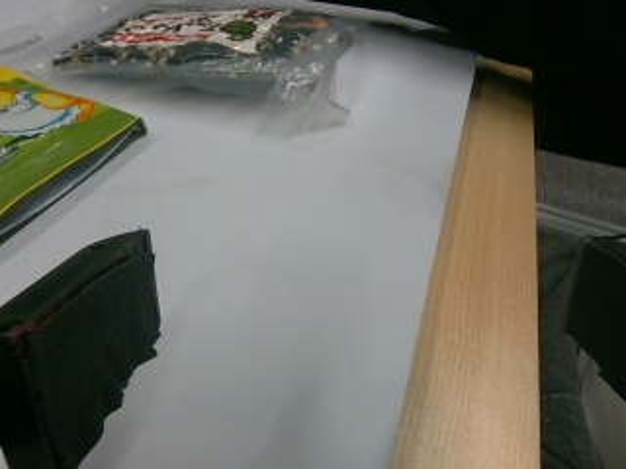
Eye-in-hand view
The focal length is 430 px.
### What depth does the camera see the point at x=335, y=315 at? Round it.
16 cm

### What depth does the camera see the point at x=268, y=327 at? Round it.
16 cm

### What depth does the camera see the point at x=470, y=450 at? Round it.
15 cm

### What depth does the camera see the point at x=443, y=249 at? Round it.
22 cm

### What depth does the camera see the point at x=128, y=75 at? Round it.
30 cm

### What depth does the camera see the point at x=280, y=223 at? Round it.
20 cm

